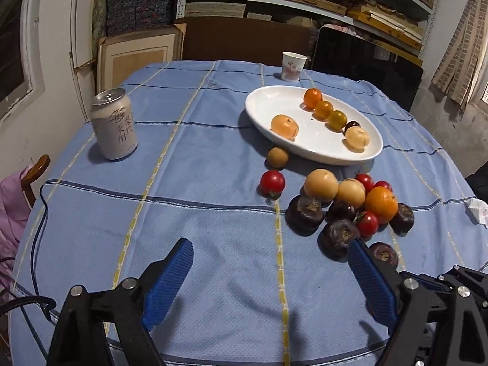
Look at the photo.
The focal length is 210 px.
If the gripper always grabs whichever remaining object is closest to the camera, would it grab the tomato @ (272, 183) earlier than the paper cup? Format: JSON Answer: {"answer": "yes"}
If a claw at its widest opening fit the paper cup with no room to spare, could it pick up the tomato @ (272, 183)? Format: JSON Answer: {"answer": "yes"}
Putting the paper cup into the spot the dark purple fruit @ (402, 222) currently occupies means moving it which way in the image, right or left? Format: JSON Answer: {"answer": "right"}
If the two objects switched spots, which would shift right in the camera's view, the paper cup or the dark purple fruit @ (402, 222)? Format: JSON Answer: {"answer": "the paper cup"}
If the photo is trimmed a little at a time from the top, which of the paper cup or the dark purple fruit @ (402, 222) gets cut off first? Format: JSON Answer: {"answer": "the paper cup"}
If someone viewed this photo upside down, would the paper cup look lower than the dark purple fruit @ (402, 222) to them? Format: JSON Answer: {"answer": "yes"}
